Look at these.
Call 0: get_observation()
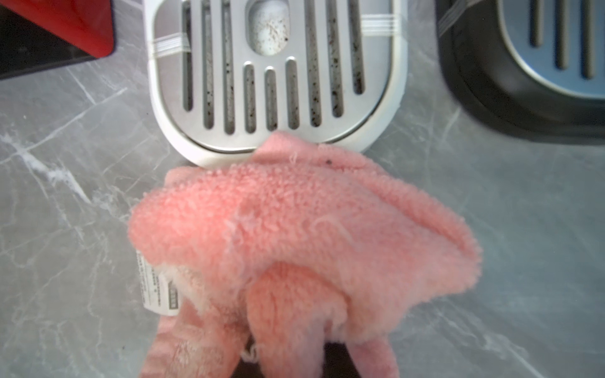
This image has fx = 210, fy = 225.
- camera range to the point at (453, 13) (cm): 9.7
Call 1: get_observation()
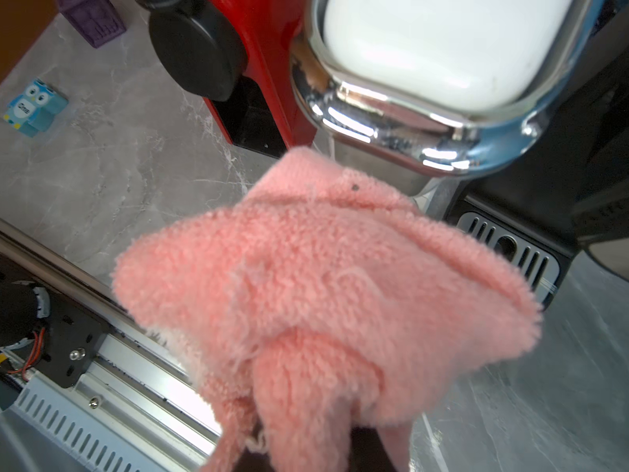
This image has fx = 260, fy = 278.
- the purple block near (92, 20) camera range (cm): 38.1
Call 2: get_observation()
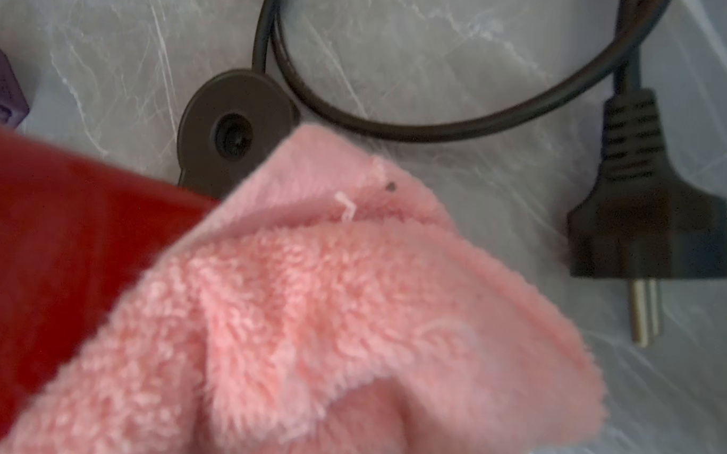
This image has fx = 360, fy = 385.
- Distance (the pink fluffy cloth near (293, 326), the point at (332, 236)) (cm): 1.7
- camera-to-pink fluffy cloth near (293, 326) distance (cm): 5.7
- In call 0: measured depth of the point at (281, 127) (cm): 9.7
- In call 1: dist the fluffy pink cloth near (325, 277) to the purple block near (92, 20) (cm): 54.9
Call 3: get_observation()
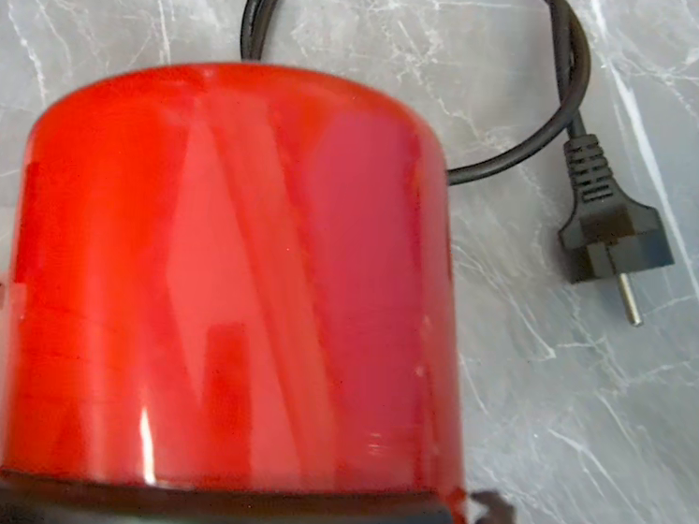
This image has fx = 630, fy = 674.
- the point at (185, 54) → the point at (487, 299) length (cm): 17.7
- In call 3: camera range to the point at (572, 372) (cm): 29.2
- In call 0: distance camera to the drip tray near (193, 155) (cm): 9.9
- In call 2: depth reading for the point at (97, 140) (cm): 18.9
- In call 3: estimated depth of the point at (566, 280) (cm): 29.9
